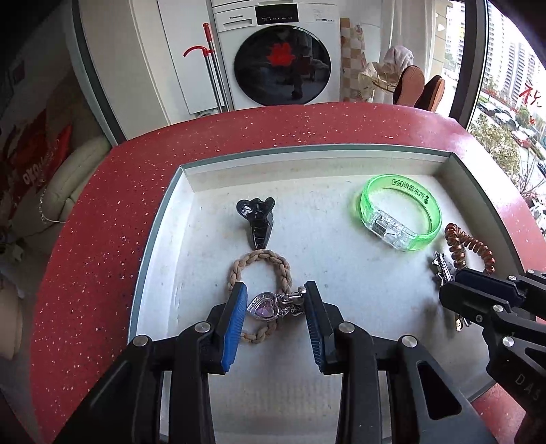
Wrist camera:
Is point <387, 330> out past 7 centimetres from the camera? Return a boolean.
True
Is point <291, 220> out past 7 centimetres from the camera? Return a boolean.
True
Is point <143, 295> out past 5 centimetres from the camera? Return a boolean.
True
Is the purple heart pendant at <264, 305> out past 8 centimetres from the camera? Return a boolean.
True
Is the tray at <160, 239> out past 30 centimetres from the camera? Return a boolean.
False
Is the red speckled bench at <102, 239> out past 10 centimetres from the camera? Return a boolean.
True
Relative to the camera, is point <415, 188> farther off than point <393, 232>? Return a boolean.
True
